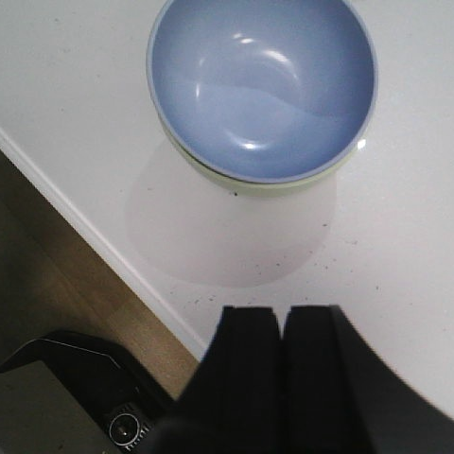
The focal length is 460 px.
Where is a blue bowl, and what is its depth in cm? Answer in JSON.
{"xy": [262, 84], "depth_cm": 32.9}
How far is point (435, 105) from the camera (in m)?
0.36
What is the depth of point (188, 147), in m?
0.26
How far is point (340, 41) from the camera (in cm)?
30.2
